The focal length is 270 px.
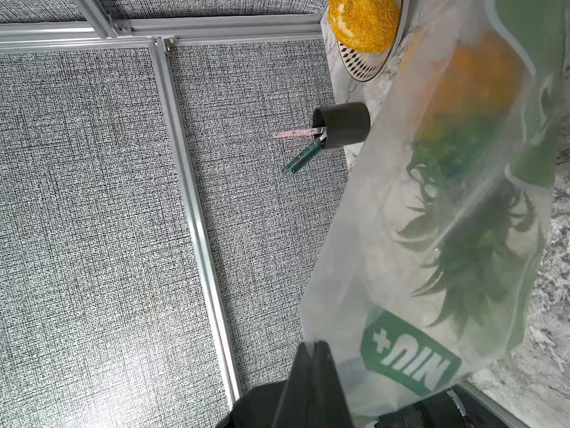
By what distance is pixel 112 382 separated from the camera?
667 millimetres

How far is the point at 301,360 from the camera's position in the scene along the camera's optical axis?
8.3cm

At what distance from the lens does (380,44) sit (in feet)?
1.28

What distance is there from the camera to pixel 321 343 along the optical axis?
90 millimetres

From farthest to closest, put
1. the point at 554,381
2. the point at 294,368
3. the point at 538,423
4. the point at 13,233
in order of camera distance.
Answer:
the point at 13,233, the point at 538,423, the point at 554,381, the point at 294,368

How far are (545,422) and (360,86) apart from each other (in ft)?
1.82

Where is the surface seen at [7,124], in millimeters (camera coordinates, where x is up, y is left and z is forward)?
(172, 561, 612)

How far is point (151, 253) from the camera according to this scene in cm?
67.3

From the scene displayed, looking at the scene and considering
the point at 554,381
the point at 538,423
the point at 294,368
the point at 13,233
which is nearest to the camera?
the point at 294,368

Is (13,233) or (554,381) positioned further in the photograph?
(13,233)

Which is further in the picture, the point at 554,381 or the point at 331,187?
the point at 331,187

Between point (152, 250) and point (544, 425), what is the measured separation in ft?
2.42

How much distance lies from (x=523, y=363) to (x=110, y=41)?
901mm

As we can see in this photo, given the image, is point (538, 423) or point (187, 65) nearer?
point (538, 423)

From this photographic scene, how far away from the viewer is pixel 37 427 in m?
0.64

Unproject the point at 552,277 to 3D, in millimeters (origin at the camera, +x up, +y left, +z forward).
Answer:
(-62, -281, 256)

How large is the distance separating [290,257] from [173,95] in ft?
1.51

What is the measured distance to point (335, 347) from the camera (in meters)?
0.10

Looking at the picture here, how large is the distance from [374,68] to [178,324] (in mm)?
671

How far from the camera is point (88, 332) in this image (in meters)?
0.65

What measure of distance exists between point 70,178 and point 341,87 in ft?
2.06

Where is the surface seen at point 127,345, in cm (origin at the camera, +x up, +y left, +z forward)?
(-27.6, 35.2, 66.9)

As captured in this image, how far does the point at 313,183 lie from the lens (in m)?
0.74
